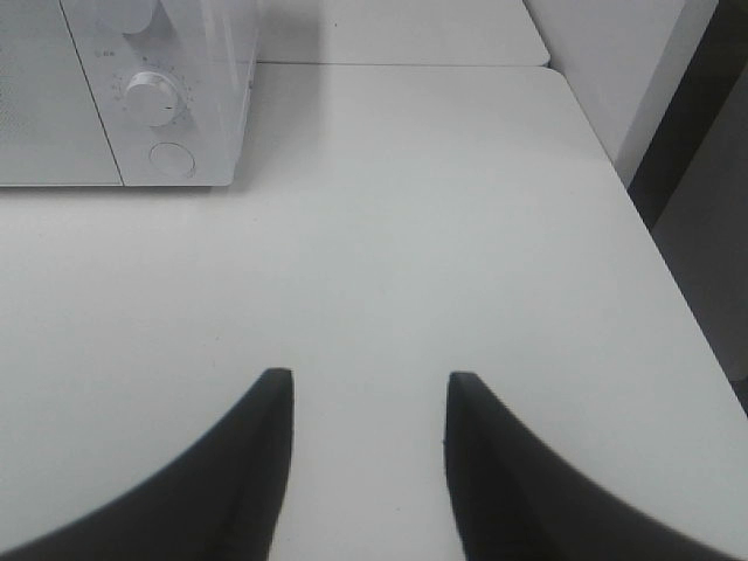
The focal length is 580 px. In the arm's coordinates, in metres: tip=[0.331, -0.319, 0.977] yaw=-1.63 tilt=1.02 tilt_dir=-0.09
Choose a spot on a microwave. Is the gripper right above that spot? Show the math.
Microwave: at (118, 95)
Where the gripper would land: below the image
Error right in the image ≈ -0.178 m
Error up in the image ≈ 0.320 m
Image right, in the arm's axes = (cos(yaw), sin(yaw)) = (cos(-1.63), sin(-1.63)) = (-0.059, -0.998)
Image up, in the arm's axes = (-sin(yaw), cos(yaw)) = (0.998, -0.059)
Move = error right · image right + error up · image up = -0.178 · (-0.059, -0.998) + 0.320 · (0.998, -0.059) = (0.330, 0.159) m
Target = tip + move = (0.331, -0.319) + (0.330, 0.159) = (0.661, -0.160) m
Distance to move = √(0.330² + 0.159²) = 0.366 m
Lined up (within 0.02 m)? 0.366 ≥ 0.02, so no
